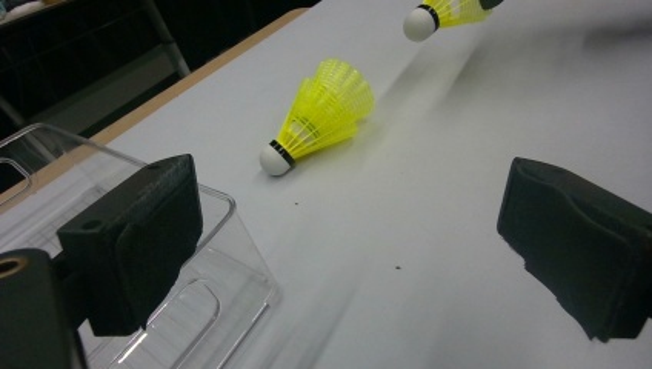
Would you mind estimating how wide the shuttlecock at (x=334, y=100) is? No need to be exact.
5 centimetres.
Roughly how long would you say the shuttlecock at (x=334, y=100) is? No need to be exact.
11 centimetres.
